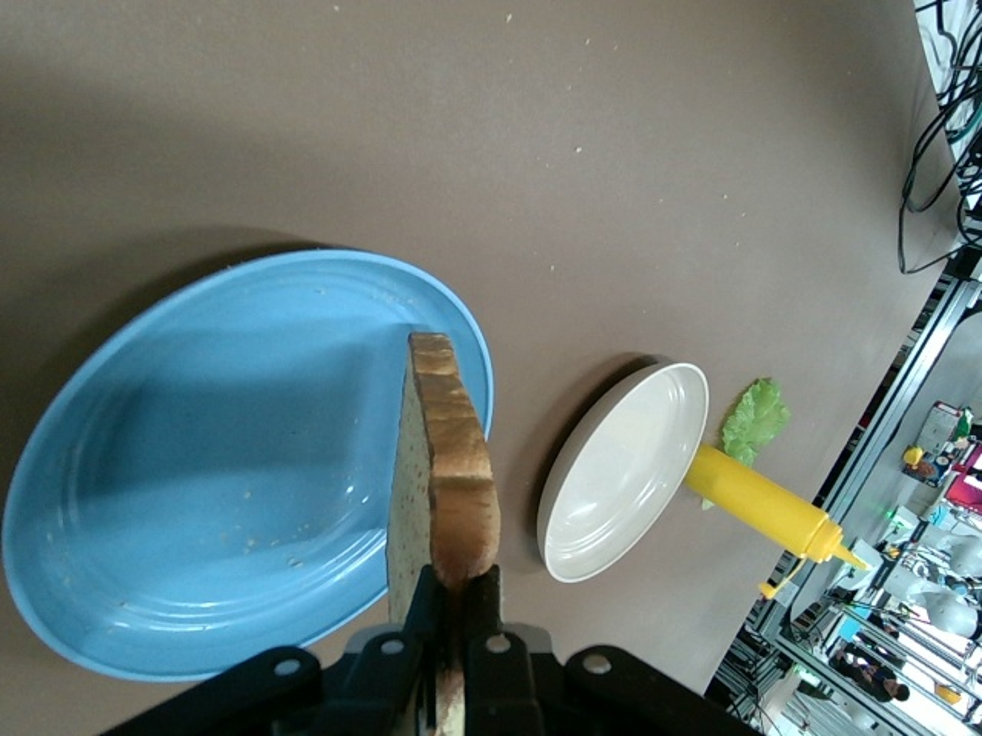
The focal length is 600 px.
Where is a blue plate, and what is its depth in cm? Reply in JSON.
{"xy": [201, 491], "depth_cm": 23.9}
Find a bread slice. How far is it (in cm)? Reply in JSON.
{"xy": [450, 483], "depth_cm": 13.3}
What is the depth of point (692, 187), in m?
0.41
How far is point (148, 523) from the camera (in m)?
0.23
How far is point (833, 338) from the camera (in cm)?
83.0
